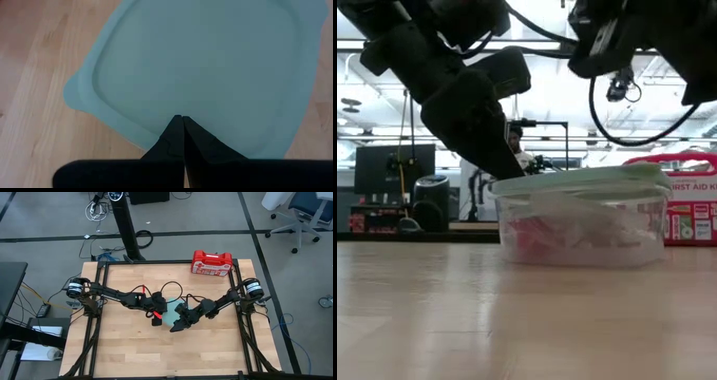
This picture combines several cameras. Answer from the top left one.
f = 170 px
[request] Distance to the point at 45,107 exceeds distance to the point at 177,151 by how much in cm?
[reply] 12.4
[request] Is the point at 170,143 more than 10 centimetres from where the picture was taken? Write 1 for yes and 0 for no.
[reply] 0
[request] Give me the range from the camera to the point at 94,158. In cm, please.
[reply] 17.1
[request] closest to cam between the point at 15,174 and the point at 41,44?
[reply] point at 15,174
